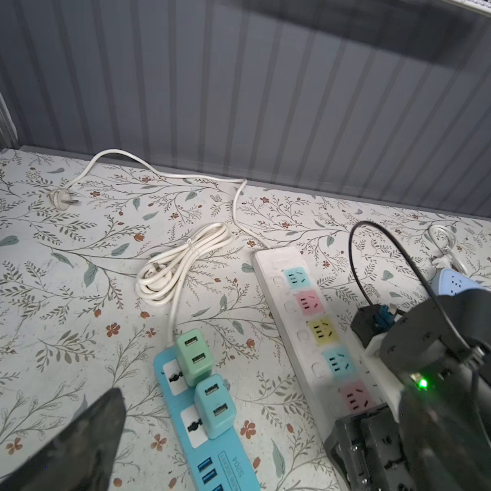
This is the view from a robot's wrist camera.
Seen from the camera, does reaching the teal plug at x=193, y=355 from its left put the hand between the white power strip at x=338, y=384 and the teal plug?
No
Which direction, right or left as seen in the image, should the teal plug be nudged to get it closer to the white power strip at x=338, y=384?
Right
